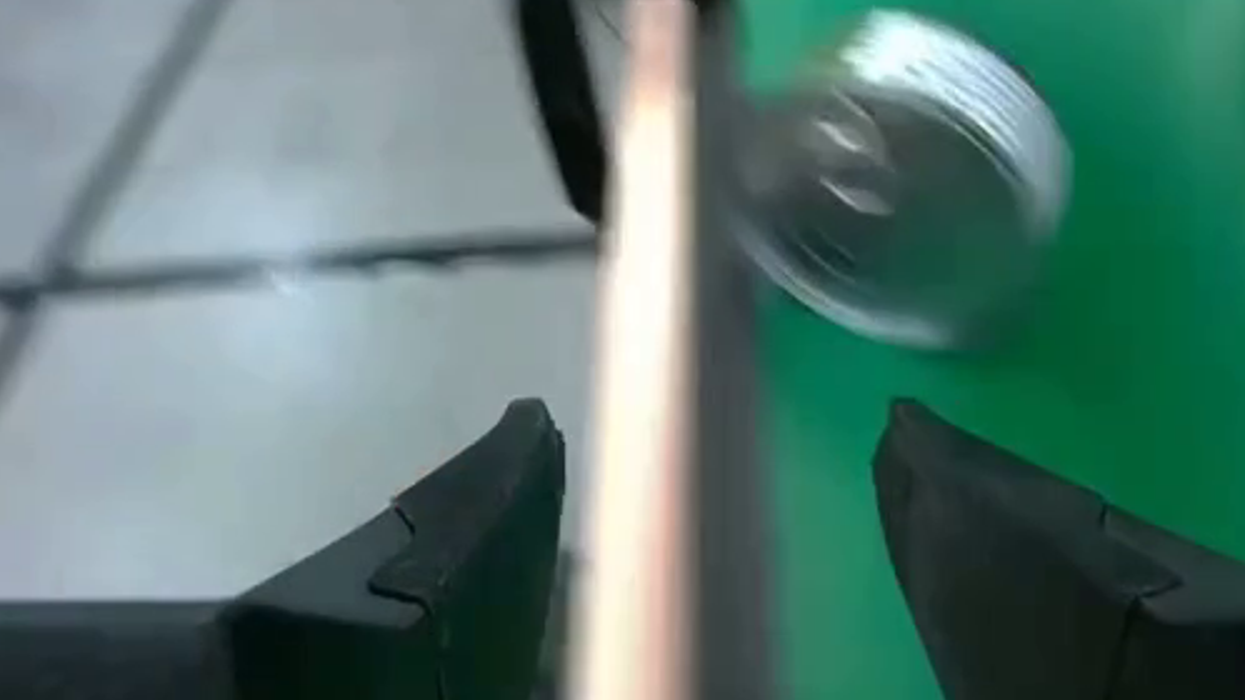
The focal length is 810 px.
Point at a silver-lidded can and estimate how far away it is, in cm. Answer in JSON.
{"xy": [903, 158], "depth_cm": 20.7}
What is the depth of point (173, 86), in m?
1.86
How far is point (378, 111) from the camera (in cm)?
170.4
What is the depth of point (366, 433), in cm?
121.5
